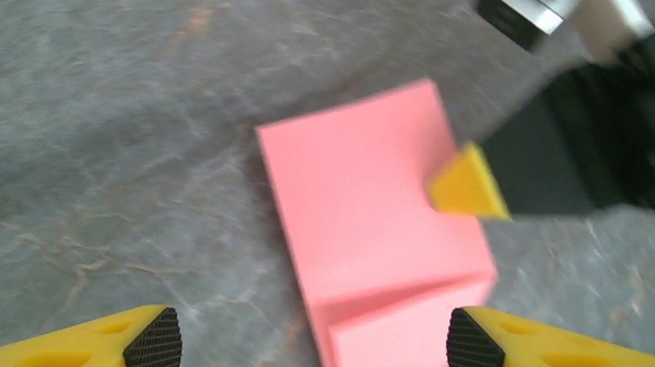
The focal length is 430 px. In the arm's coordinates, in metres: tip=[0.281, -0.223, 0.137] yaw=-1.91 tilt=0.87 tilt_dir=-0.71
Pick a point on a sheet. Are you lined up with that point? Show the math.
Sheet: pixel (369, 199)
Where the gripper would land if it went straight down: (210, 323)
Error right in the picture: about 0.070 m
Error up in the picture: about 0.058 m
Picture right, in the arm's axes = (cos(yaw), sin(yaw)) = (cos(-1.91), sin(-1.91)) = (-0.333, -0.943)
Picture up, in the arm's axes = (-sin(yaw), cos(yaw)) = (0.943, -0.333)
Move = error right * picture right + error up * picture up = 0.070 * (-0.333, -0.943) + 0.058 * (0.943, -0.333) = (0.031, -0.085) m
Goal = tip + move = (0.281, -0.223) + (0.031, -0.085) = (0.312, -0.308) m
Length of the move = sqrt(0.031^2 + (-0.085)^2) = 0.090 m
Lined up (within 0.02 m)? 0.090 >= 0.02, so no
